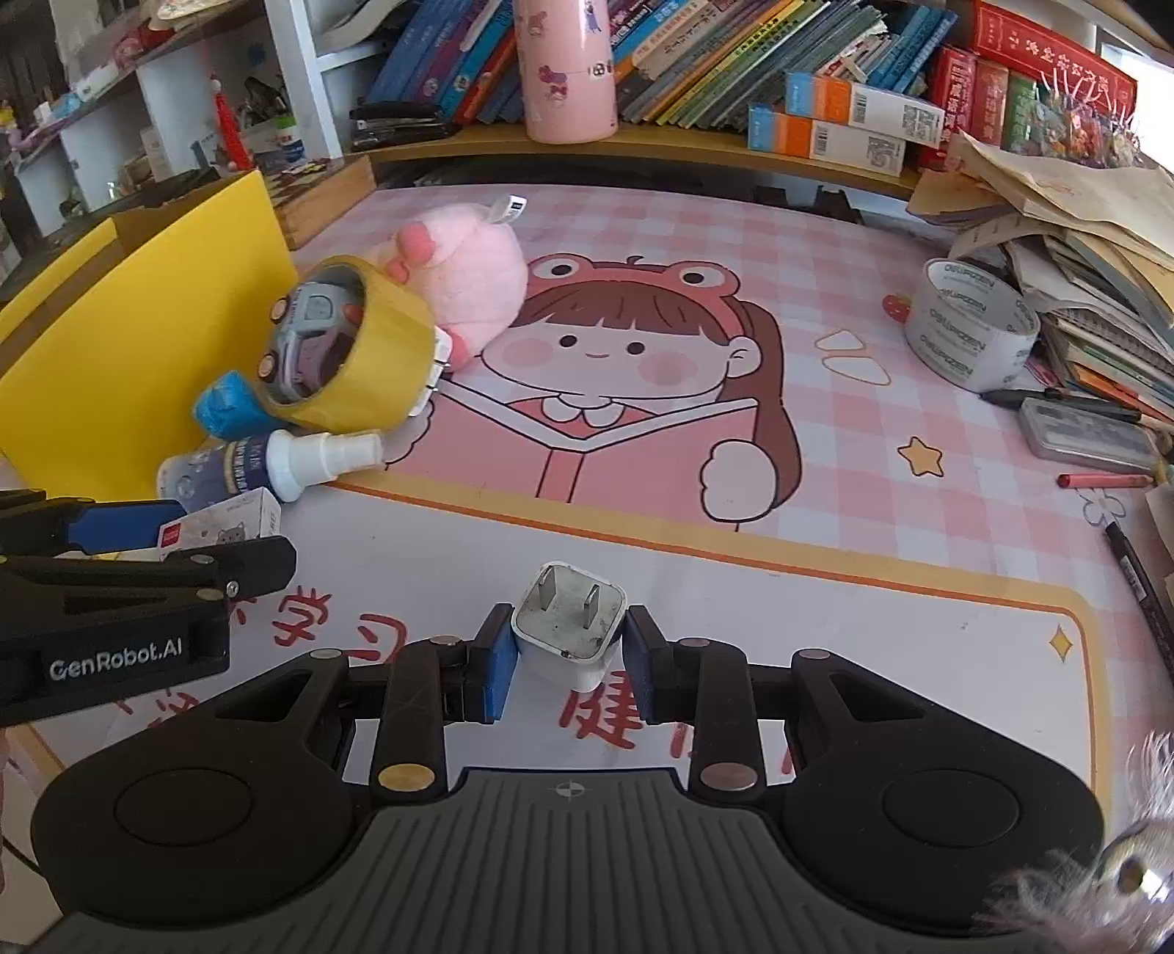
(1) Does the white plug adapter at 569,631 surpass 43 mm in width?
Solution: no
(2) For this image, determine the depth of the white plug adapter at 569,631.
Solution: roughly 130 mm
(3) Camera distance of the printed desk mat at 844,587?
Solution: roughly 185 mm
